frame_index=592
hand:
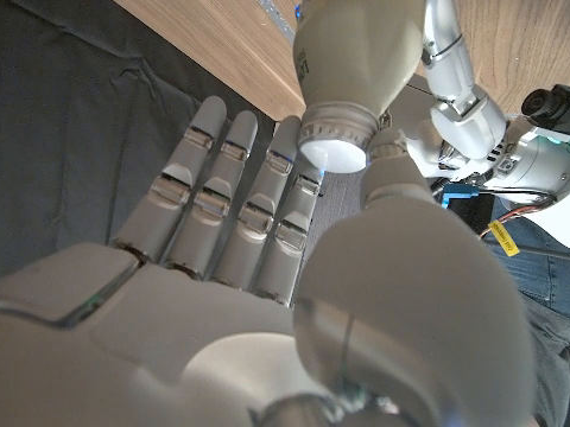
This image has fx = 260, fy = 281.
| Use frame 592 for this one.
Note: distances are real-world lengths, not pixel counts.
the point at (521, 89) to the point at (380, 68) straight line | 509 mm. |
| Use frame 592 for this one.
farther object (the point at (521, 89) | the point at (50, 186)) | The point at (521, 89). |
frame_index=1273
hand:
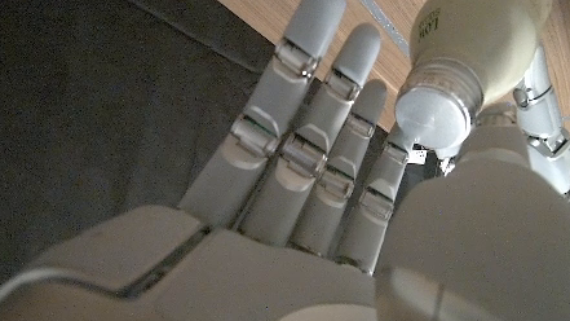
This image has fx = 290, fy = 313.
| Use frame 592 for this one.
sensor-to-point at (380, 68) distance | 116 mm. |
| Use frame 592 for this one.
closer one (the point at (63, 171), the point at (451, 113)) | The point at (451, 113). |
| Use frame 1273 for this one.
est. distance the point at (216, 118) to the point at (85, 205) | 234 mm. |
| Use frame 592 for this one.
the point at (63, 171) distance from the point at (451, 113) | 520 mm. |
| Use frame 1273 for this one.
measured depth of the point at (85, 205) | 485 mm. |
